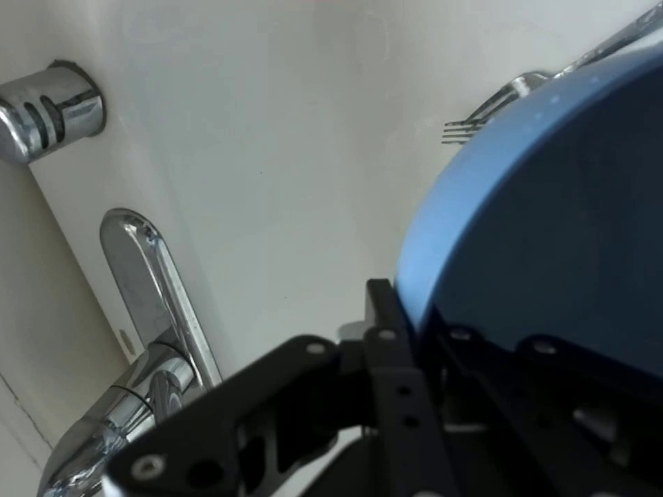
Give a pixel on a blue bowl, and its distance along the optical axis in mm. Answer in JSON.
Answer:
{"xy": [592, 206], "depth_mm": 184}

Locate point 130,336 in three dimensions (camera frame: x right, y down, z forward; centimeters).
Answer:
(-17.5, 7.7, 43.2)

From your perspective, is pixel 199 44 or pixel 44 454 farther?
pixel 44 454

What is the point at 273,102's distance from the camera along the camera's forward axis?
37.5cm

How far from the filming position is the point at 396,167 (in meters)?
0.454

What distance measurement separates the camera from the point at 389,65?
0.395m

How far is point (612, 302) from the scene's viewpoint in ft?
0.656

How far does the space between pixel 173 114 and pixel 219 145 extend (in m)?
0.046

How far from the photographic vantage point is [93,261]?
395mm

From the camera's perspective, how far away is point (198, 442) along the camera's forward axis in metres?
0.088

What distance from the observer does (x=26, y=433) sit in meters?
0.425

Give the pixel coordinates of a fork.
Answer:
(512, 92)

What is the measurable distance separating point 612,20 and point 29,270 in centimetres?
45.3

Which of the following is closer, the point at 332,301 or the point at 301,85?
the point at 301,85

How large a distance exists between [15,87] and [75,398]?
0.294m

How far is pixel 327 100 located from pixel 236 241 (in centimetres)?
13.6

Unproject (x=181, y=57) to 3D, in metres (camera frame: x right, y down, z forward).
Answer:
(-0.091, -0.115, 0.302)

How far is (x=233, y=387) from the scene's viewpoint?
0.104 meters

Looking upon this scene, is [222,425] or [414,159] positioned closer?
[222,425]
